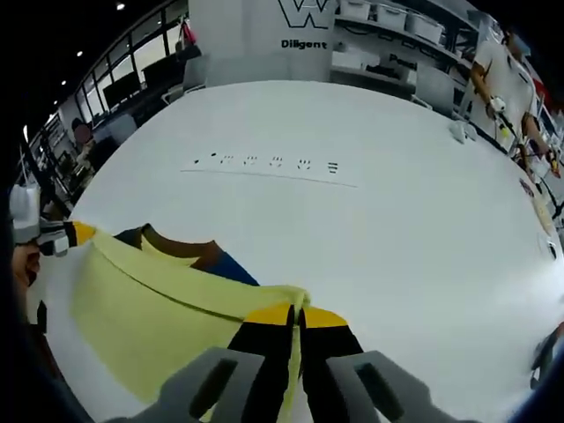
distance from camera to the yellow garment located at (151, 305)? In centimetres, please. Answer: 13.7
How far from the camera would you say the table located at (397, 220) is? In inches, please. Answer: 8.1
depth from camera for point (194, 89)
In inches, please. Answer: 48.0
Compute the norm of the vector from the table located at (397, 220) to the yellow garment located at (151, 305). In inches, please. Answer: 11.8
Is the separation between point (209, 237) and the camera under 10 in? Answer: yes
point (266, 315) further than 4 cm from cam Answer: yes
